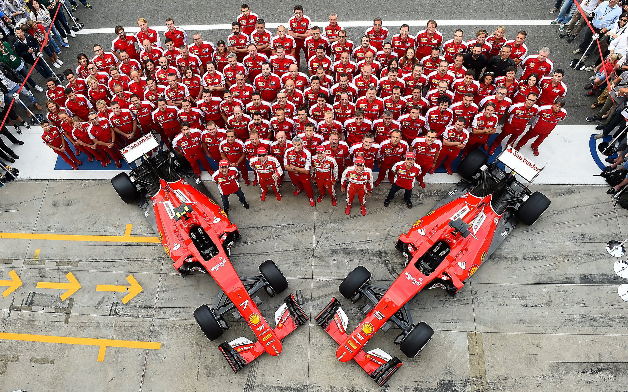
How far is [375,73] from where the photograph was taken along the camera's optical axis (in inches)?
339

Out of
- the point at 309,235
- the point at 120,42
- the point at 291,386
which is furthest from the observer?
the point at 120,42

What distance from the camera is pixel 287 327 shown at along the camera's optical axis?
643 cm

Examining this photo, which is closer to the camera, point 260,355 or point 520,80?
point 260,355

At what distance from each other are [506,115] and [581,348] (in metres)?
4.31

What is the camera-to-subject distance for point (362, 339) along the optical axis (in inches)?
236

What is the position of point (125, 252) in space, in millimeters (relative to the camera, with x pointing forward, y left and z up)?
(7625, 3504, -1044)

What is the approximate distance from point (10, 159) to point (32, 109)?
1652mm

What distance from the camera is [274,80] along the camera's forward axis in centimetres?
816

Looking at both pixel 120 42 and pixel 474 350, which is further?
pixel 120 42

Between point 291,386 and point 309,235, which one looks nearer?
point 291,386

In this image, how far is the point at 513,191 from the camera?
7.07 meters

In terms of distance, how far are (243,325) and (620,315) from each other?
607 cm

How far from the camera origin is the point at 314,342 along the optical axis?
21.3ft

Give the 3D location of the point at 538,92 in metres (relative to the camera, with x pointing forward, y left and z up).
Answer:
(7.87, -4.32, 1.98)

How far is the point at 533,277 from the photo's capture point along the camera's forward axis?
6953mm

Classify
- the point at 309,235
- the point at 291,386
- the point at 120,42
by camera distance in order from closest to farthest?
1. the point at 291,386
2. the point at 309,235
3. the point at 120,42

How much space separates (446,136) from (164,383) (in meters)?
6.26

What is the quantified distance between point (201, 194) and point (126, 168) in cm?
262

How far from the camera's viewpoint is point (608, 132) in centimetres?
839

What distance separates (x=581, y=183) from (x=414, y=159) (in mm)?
3789

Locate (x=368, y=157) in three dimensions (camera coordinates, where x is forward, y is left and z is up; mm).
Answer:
(7297, -976, 679)

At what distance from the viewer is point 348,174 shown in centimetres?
707
